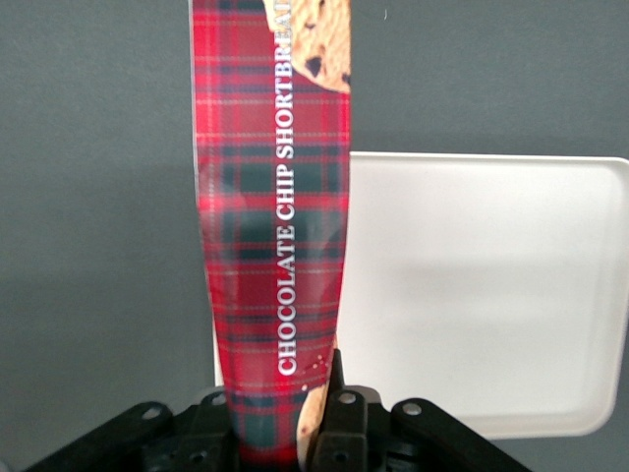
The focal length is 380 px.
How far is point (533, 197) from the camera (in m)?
0.342
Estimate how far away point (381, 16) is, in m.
0.307
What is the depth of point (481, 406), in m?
0.375
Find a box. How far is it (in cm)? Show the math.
Position in the image: (270, 247)
Opposite edges: (201, 235), (346, 235)
Apparent span = 346 − 201 = 145 px
True span ≈ 4.0 cm
Distance from the camera = focal length × true span ÷ apparent span = 380 × 4.0 ÷ 145 = 10.5 cm
